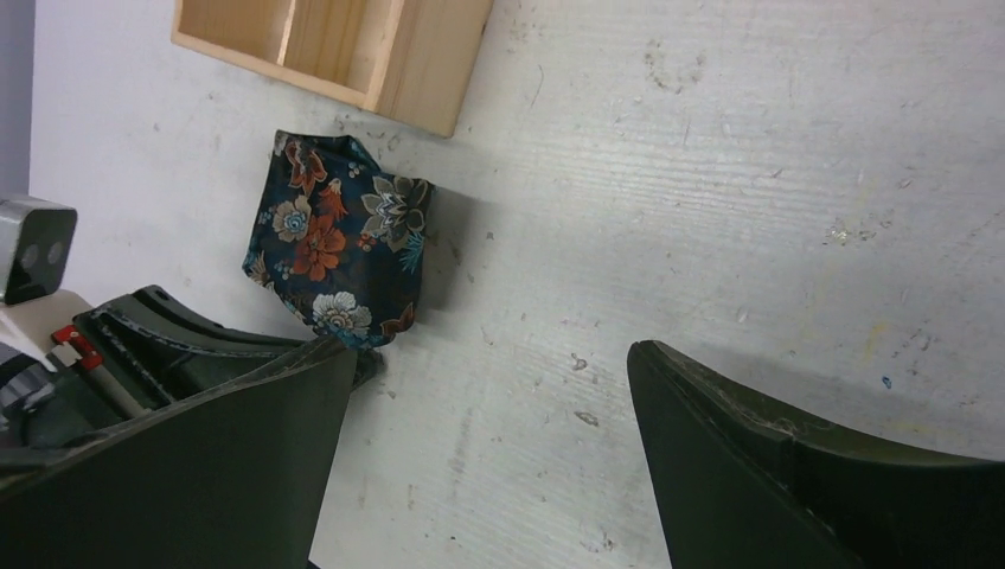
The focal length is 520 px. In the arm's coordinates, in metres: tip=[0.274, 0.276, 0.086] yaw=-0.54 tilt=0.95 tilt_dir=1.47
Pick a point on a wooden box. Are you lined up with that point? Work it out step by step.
Wooden box: at (382, 53)
Where the gripper would land if lowered straight down: (588, 318)
Error right in the image ≈ -0.065 m
Error up in the image ≈ 0.105 m
Image right, in the arm's axes = (cos(yaw), sin(yaw)) = (cos(-0.54), sin(-0.54)) = (0.858, -0.514)
Image up, in the arm's axes = (-sin(yaw), cos(yaw)) = (0.514, 0.858)
Move = error right × image right + error up × image up = -0.065 × (0.858, -0.514) + 0.105 × (0.514, 0.858) = (-0.002, 0.123) m
Goal = tip + move = (0.274, 0.276) + (-0.002, 0.123) = (0.272, 0.399) m
Distance to move = √((-0.002)² + 0.123²) = 0.123 m
Lined up (within 0.02 m)? 0.123 ≥ 0.02, so no
